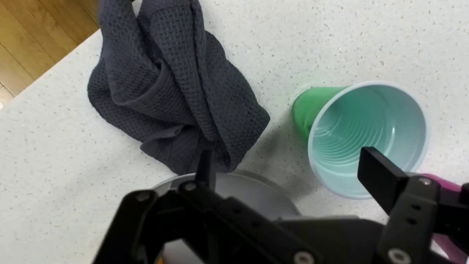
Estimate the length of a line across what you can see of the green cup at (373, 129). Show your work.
True span: about 8.9 cm
Endpoints: (308, 155), (422, 110)
Apparent span = sqrt((422 - 308)^2 + (155 - 110)^2) = 123 px
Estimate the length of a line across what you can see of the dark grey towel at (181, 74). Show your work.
True span: about 14.1 cm
Endpoints: (108, 121), (223, 49)
Apparent span = sqrt((223 - 108)^2 + (121 - 49)^2) = 136 px
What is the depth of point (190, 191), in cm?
10.8
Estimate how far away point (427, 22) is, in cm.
29.4
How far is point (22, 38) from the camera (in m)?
1.062
